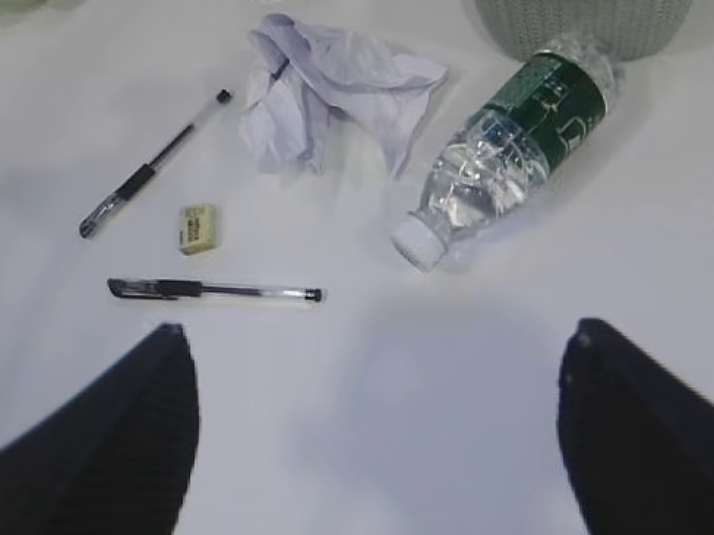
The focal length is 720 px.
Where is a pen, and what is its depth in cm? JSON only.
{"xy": [135, 183], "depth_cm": 53.1}
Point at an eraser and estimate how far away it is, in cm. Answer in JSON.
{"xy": [196, 234], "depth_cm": 48.7}
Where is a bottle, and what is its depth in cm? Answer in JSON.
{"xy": [515, 142], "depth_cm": 41.7}
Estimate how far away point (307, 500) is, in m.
0.394
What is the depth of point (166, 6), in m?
0.640
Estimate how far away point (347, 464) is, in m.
0.398
